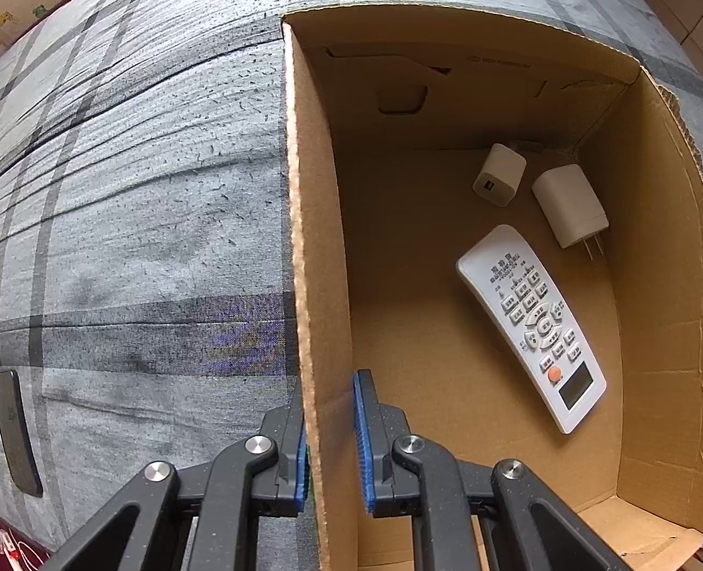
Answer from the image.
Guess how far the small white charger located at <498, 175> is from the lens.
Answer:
182mm
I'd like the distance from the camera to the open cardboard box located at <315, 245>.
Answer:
97mm
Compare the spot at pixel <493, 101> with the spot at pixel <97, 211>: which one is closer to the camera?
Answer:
The spot at pixel <493, 101>
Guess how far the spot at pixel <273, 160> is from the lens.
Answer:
224mm
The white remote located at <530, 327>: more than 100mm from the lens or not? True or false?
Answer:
True
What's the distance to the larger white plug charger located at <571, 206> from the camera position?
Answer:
180mm
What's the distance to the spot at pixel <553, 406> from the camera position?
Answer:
164mm
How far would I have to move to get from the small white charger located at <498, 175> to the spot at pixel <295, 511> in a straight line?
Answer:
199mm
